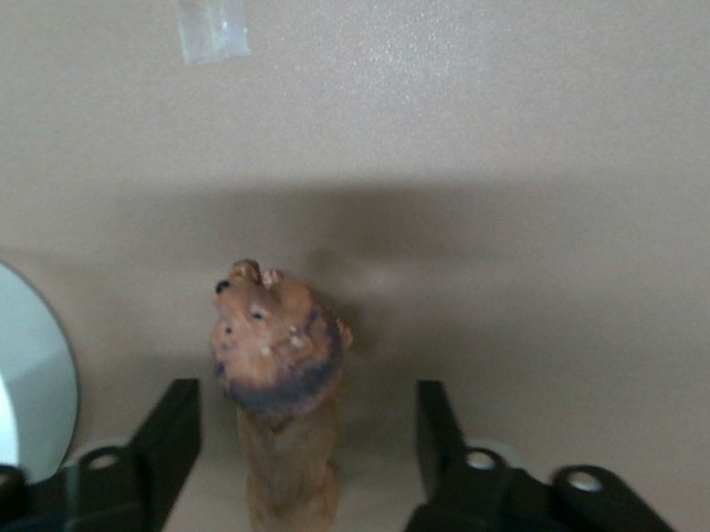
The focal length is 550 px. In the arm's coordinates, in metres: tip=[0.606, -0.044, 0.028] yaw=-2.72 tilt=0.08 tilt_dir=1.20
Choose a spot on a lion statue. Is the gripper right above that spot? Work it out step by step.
Lion statue: pixel (278, 398)
Going straight down, the gripper lands at: (307, 406)
Offset right in the image ≈ -0.004 m
Offset up in the image ≈ 0.018 m
Image right, in the arm's axes = (cos(yaw), sin(yaw)) = (cos(-2.72), sin(-2.72)) = (-0.912, -0.409)
Image up, in the arm's axes = (-sin(yaw), cos(yaw)) = (0.409, -0.912)
Move = offset right · image right + offset up · image up = -0.004 · (-0.912, -0.409) + 0.018 · (0.409, -0.912) = (0.011, -0.015) m
New position = tip + move = (0.606, -0.044) + (0.011, -0.015) = (0.617, -0.059) m
Distance to move = √(0.011² + (-0.015)²) = 0.019 m
Lined up (within 0.02 m)? 0.019 < 0.02, so yes
